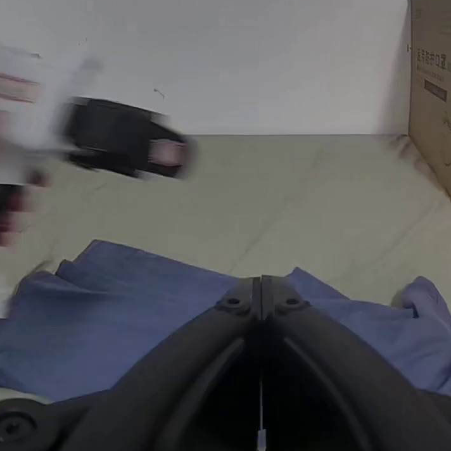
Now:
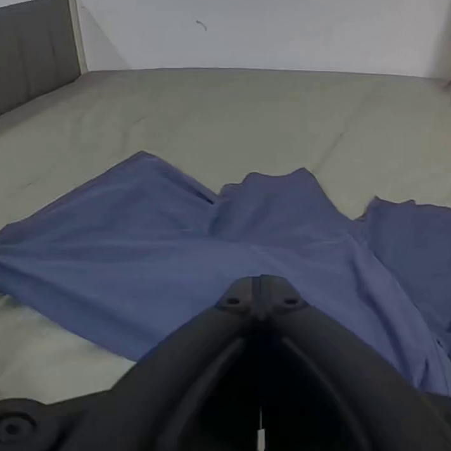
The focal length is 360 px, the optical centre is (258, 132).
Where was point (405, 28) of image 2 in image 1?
[352, 89]
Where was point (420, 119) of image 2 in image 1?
[366, 176]
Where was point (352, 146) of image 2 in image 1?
[298, 207]
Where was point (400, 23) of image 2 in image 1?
[347, 84]
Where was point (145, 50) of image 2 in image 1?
hidden
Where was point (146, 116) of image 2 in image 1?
[106, 184]
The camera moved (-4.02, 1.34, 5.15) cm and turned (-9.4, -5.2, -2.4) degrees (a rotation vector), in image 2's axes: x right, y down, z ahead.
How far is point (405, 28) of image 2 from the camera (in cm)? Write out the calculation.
In image 1: (352, 89)
Lens distortion: too large to triangulate
Depth by eye: about 112.1 cm
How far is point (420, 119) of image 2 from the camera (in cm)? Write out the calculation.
In image 1: (366, 176)
Lens distortion: too large to triangulate
Depth by eye: about 82.5 cm
